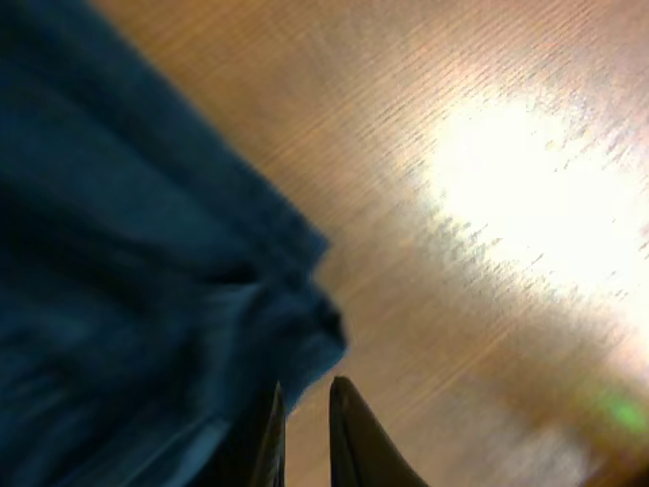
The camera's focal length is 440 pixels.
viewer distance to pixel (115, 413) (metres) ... 0.126
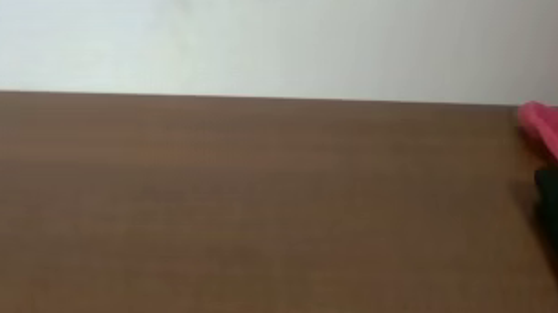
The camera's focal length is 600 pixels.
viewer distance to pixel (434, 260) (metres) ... 0.401
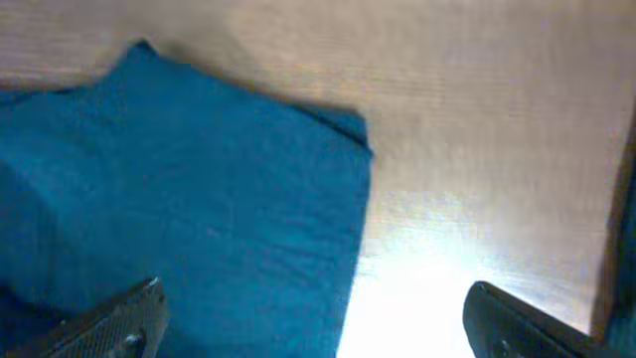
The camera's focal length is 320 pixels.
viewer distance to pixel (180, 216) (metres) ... 0.302
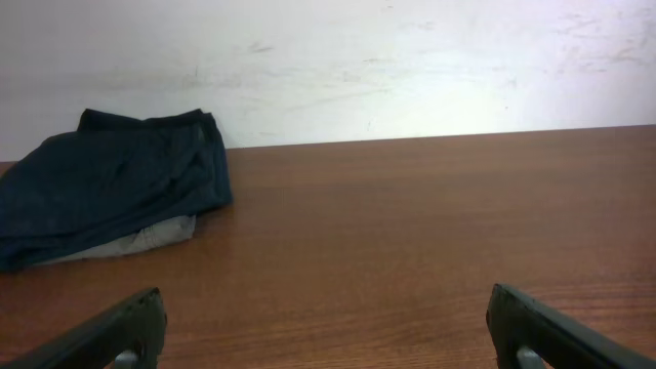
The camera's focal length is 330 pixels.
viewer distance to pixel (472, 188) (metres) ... 0.483
